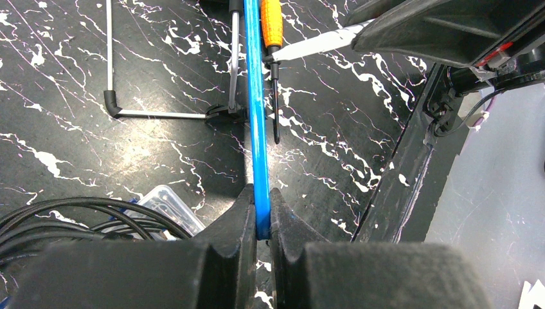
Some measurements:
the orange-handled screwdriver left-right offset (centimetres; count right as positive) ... +1.0
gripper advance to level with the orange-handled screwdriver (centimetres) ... 25.2
